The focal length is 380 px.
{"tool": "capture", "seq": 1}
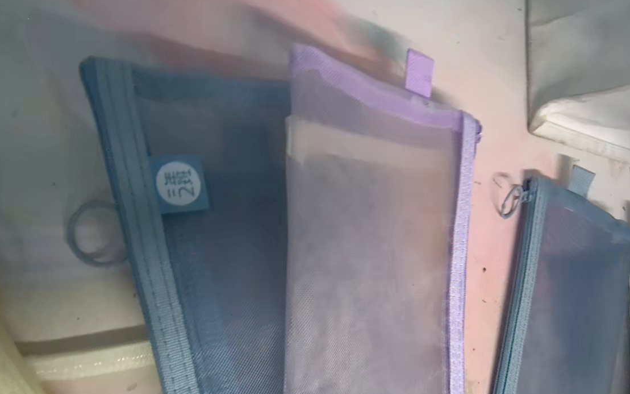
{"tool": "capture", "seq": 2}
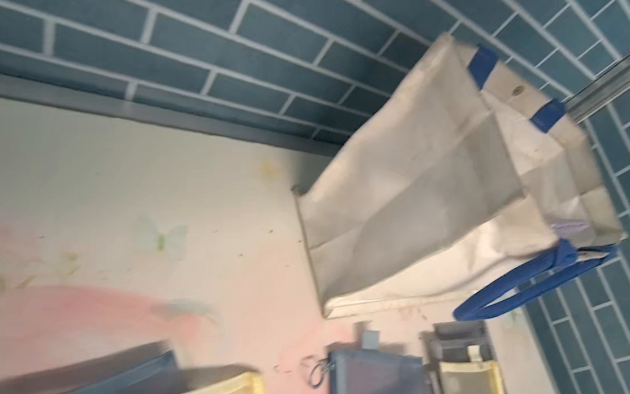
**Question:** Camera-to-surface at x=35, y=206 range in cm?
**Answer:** 33.8

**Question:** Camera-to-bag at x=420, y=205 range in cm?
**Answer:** 34.2

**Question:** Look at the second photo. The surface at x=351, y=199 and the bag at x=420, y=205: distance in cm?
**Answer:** 9.2

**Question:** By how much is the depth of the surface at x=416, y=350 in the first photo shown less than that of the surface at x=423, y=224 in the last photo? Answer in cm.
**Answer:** 13.4

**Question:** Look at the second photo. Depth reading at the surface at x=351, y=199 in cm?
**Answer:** 41.6

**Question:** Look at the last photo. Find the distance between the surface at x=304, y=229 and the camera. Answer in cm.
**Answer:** 45.4

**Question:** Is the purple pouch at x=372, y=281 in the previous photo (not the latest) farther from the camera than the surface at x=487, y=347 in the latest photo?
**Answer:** Nope.

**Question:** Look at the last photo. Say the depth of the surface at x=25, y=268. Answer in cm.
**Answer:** 31.3

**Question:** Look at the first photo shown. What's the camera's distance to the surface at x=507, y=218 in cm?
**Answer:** 26.0

